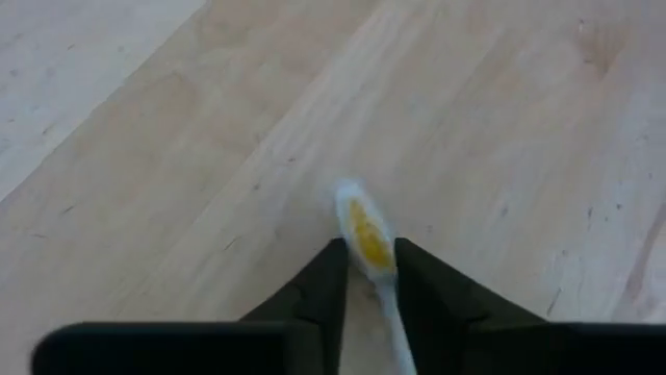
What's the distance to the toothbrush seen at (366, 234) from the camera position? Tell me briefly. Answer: About 10.4 centimetres.
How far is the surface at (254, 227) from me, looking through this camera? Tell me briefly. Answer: The camera is 10.8 centimetres from the surface at (254, 227).
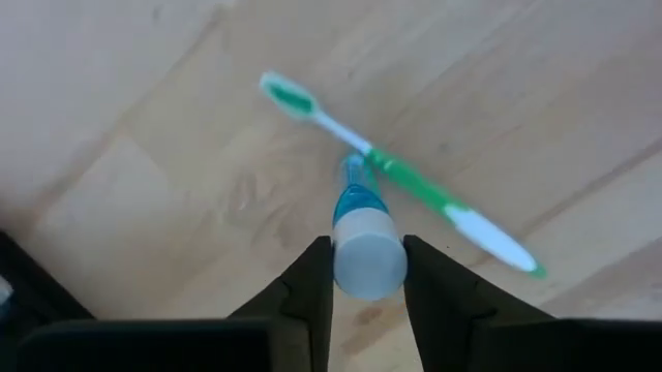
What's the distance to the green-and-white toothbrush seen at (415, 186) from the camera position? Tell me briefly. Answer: About 17.4 centimetres.
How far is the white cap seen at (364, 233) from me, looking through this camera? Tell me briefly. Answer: The camera is 9.2 centimetres from the white cap seen at (364, 233).
